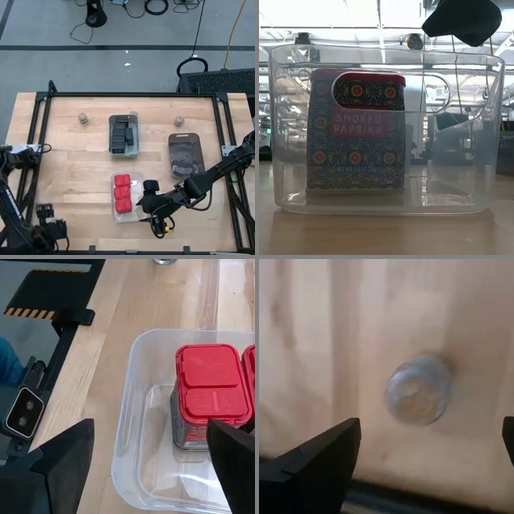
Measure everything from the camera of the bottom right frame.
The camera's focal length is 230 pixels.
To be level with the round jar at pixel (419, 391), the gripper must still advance 23 mm.
